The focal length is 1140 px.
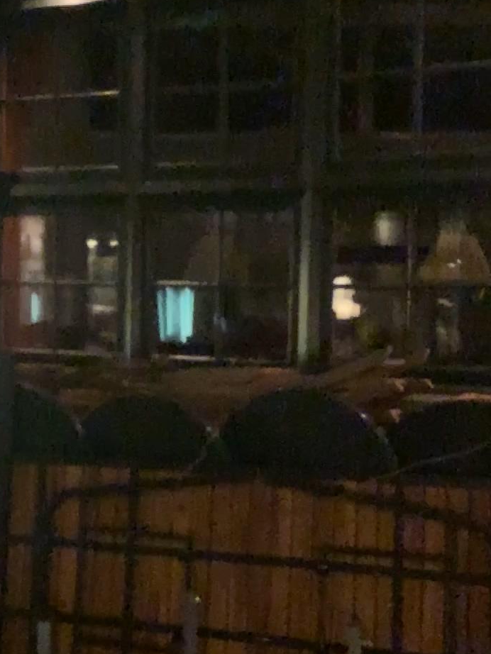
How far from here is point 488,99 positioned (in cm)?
427

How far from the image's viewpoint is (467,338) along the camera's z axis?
4682 mm

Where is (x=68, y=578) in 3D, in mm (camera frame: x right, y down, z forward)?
(-571, 812, 3655)

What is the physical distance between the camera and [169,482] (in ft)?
11.7

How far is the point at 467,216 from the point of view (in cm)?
439

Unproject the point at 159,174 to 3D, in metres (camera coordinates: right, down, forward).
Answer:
(-0.37, -0.65, 4.83)

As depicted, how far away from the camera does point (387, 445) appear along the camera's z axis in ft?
11.1

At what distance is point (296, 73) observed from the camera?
4.57 meters

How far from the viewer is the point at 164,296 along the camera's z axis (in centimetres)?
484

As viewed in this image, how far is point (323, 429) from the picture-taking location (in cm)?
350

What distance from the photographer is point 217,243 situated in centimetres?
474

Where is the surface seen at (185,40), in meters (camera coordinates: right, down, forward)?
(-0.25, -1.19, 4.77)
